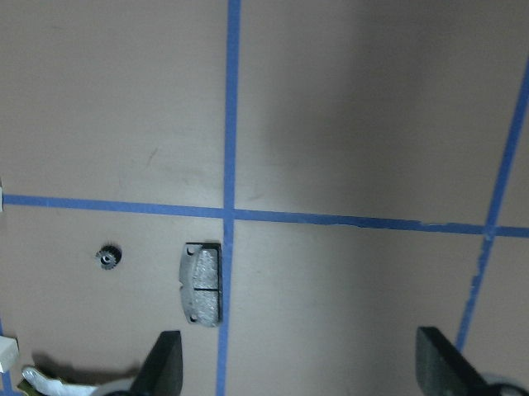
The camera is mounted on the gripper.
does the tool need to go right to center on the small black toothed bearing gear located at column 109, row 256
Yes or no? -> no
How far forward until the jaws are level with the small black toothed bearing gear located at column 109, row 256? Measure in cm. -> 19.8 centimetres
